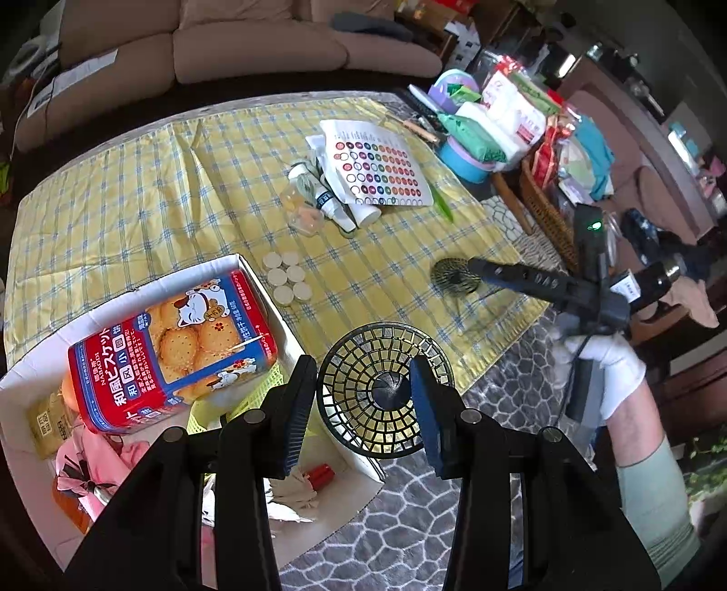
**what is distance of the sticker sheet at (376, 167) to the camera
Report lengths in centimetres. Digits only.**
31.3

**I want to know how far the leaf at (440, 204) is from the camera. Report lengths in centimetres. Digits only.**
39.8

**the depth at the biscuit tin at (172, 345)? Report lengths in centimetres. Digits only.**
14.3

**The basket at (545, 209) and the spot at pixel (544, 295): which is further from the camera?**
basket at (545, 209)

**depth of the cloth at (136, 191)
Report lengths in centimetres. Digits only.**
24.5

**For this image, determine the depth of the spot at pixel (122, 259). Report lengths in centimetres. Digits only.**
21.2

